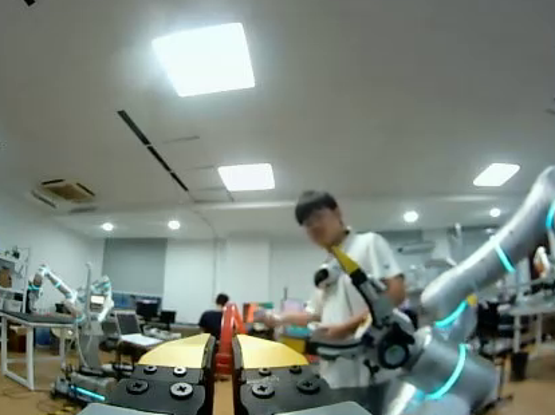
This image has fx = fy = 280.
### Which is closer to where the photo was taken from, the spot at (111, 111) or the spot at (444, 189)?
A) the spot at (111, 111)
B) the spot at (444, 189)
A

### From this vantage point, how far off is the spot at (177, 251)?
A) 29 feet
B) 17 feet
B

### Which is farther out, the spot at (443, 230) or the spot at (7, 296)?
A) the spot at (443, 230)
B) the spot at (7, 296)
A

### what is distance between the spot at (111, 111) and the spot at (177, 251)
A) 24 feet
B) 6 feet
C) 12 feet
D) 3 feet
C

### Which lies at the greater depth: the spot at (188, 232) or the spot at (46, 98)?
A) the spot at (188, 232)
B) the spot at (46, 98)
A

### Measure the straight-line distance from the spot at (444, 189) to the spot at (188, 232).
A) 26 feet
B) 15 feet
B

